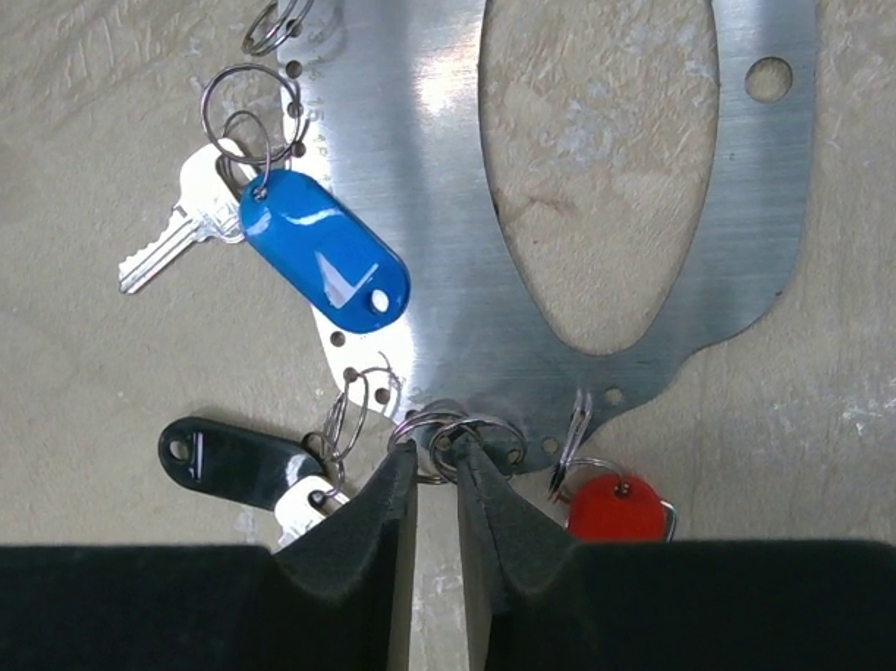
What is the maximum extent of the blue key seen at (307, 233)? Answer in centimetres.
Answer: It measures roughly 4.8 cm.
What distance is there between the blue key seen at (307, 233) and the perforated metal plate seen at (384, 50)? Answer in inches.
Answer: Looks like 1.8 in.
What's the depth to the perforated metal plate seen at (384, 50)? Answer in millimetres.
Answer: Approximately 149 mm.
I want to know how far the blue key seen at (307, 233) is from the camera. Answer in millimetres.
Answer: Roughly 152 mm from the viewpoint.
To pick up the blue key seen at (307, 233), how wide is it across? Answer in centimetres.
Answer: That'd be about 2.2 cm.
